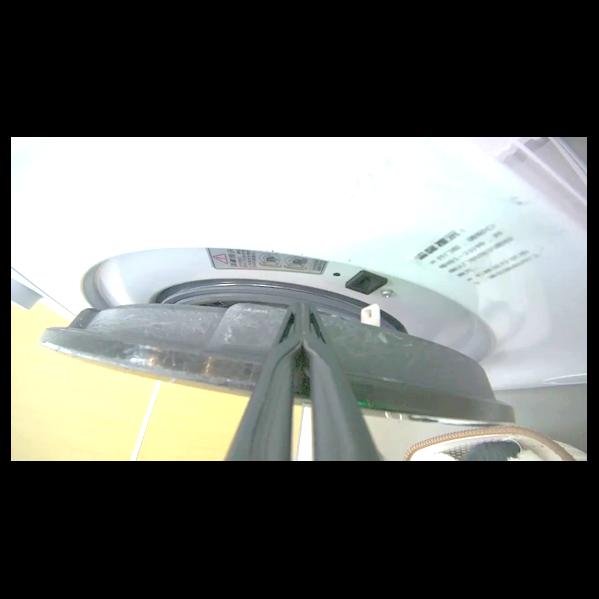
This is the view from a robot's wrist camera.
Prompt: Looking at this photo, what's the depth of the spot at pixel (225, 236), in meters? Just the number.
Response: 0.103

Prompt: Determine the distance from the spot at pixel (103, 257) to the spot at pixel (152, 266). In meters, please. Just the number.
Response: 0.038

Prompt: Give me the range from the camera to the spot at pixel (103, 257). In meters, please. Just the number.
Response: 0.131

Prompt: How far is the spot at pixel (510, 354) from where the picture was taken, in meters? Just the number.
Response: 0.213

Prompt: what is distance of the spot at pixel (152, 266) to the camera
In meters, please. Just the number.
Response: 0.169

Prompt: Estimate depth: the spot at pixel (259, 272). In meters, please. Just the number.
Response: 0.163

